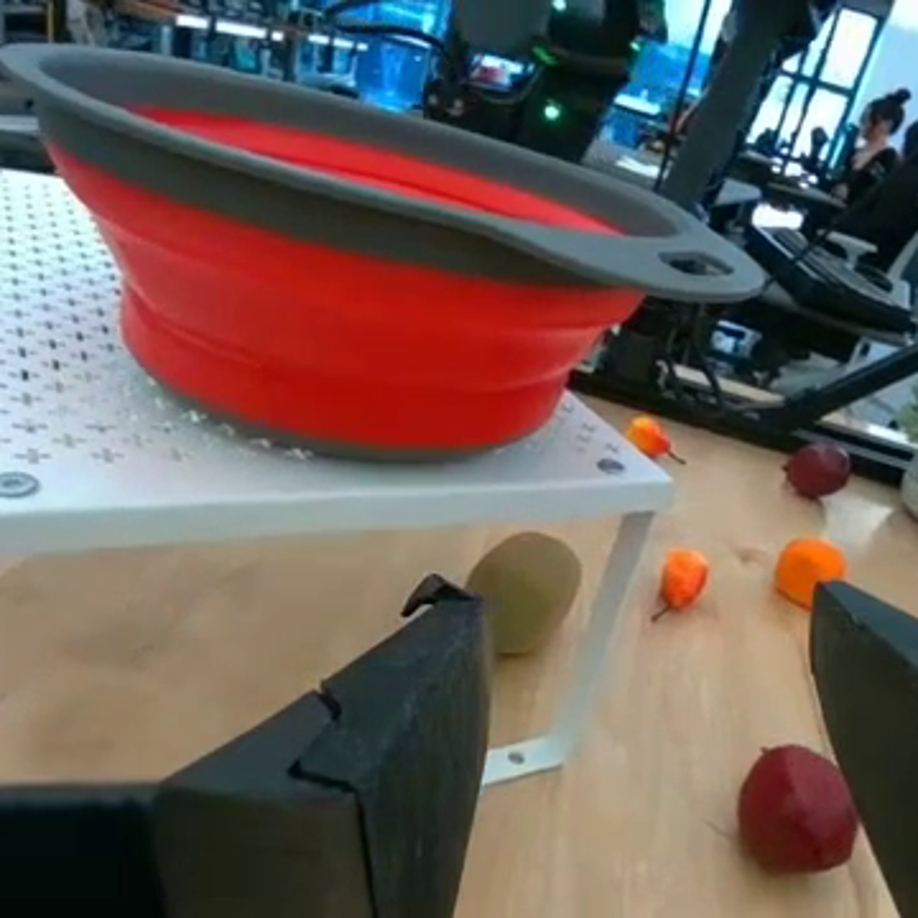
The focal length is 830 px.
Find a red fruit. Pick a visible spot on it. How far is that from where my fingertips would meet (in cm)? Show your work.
Where the fingertips would meet: pixel (648, 611), depth ≈ 11.0 cm
Red fruit: pixel (817, 467), depth ≈ 66.4 cm
Forward = object depth - fingertip depth = 66.4 - 11.0 = 55.4 cm
Right of the fingertips ≈ 18.7 cm
Down from the fingertips ≈ -1.8 cm
Distance = sqrt(forward^2 + right^2 + down^2) = sqrt(55.4^2 + 18.7^2 + (-1.8)^2) = 58.5 cm
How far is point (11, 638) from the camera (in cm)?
32.0
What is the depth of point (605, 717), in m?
0.374
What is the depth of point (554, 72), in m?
0.503
